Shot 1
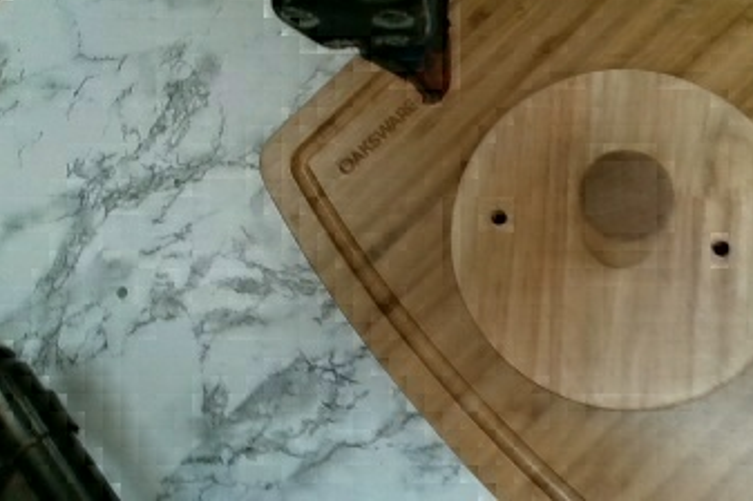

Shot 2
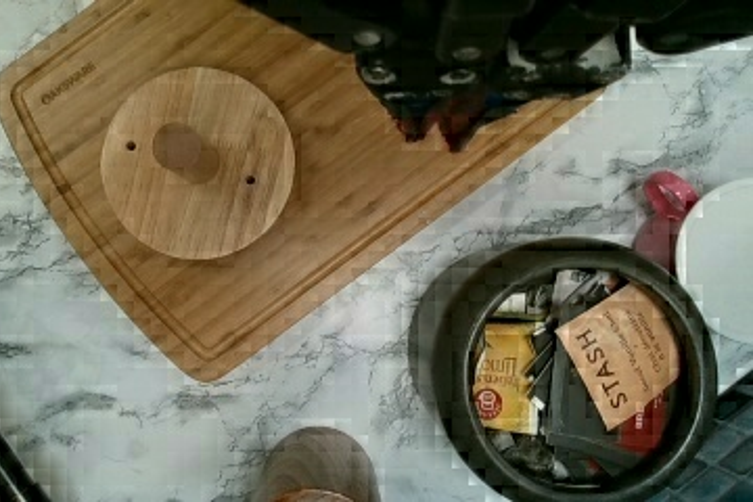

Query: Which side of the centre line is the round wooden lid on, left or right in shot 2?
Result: left
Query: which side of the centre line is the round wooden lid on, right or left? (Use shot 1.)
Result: right
